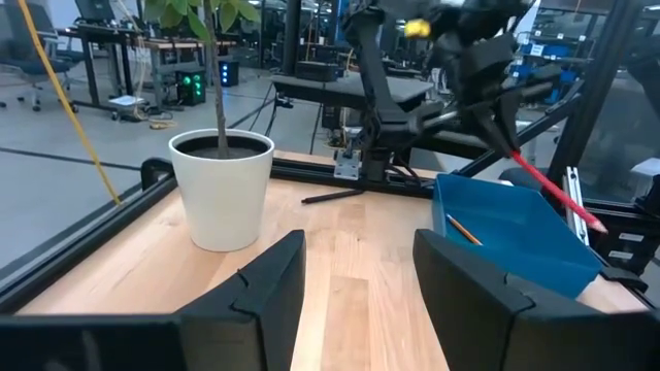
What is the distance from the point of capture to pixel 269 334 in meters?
0.07

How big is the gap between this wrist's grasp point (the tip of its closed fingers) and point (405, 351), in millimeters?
273

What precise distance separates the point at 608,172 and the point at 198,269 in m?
2.16

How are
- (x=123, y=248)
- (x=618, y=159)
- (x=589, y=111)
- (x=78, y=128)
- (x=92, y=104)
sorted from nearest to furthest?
1. (x=123, y=248)
2. (x=589, y=111)
3. (x=78, y=128)
4. (x=618, y=159)
5. (x=92, y=104)

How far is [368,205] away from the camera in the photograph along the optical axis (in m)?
0.62

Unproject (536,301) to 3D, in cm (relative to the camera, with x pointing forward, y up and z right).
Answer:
(6.1, -2.1, 3.8)

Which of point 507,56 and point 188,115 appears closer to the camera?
point 507,56

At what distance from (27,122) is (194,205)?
4255 millimetres

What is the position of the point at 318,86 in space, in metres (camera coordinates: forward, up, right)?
(1.061, 0.327, -0.046)

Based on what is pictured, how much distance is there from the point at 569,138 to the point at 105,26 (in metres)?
4.45

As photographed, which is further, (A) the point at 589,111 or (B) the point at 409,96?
(B) the point at 409,96

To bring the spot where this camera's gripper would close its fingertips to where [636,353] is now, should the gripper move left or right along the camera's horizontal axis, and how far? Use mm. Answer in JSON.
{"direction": "right", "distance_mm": 24}

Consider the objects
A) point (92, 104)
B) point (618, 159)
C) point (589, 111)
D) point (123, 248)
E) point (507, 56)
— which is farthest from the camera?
point (92, 104)

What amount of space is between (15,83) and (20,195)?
2922 mm

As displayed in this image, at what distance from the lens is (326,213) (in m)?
0.58

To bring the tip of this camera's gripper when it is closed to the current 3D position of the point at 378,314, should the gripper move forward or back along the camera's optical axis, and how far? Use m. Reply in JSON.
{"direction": "forward", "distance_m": 0.266}

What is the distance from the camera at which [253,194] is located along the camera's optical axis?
423 mm

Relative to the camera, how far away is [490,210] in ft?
2.07

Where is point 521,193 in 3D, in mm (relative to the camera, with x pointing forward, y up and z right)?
(609, -8, 346)

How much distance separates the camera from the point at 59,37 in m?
3.88

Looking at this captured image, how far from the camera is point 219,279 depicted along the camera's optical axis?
1.307 ft

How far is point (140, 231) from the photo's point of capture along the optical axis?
0.47 meters

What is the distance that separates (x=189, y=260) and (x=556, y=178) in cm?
67.0

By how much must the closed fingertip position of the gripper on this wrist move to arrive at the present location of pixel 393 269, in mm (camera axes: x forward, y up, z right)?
(346, -91, 73)

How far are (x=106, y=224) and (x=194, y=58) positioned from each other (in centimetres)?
535.0

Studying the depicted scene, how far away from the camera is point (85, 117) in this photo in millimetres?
3705
